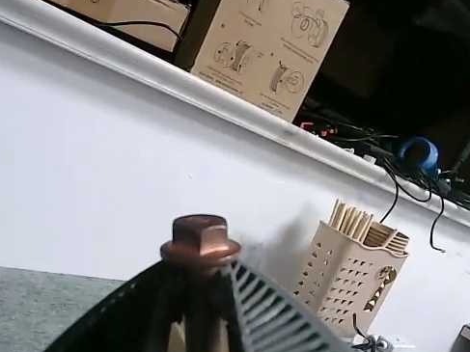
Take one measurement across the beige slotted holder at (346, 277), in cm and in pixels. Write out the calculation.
Real size ~ 12.1 cm
Opposite edges: (304, 266), (384, 299)
Size in the image = sqrt((384 - 304)**2 + (299 - 266)**2) = 87 px
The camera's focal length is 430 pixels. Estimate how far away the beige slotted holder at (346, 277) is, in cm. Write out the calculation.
Depth = focal length * real size / size in the image = 430 * 12.1 / 87 = 59.8 cm
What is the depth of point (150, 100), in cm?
47.8
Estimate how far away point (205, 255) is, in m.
0.121
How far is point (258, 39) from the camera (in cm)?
52.4
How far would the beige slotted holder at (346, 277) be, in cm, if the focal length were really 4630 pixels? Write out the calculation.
Depth = focal length * real size / size in the image = 4630 * 12.1 / 87 = 643.9 cm
